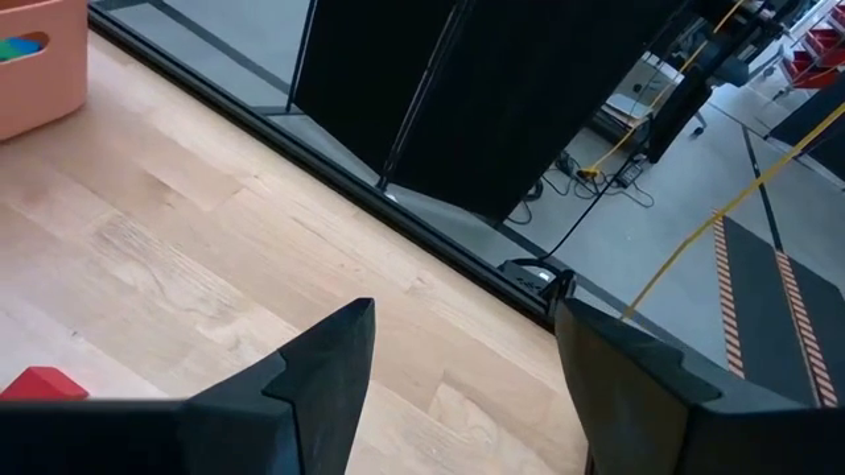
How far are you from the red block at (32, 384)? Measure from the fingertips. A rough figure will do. My estimate: 12in.
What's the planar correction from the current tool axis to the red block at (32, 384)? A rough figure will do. You'd move 10in to the left and 5in down.
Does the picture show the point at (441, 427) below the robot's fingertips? Yes.
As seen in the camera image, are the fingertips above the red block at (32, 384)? Yes.
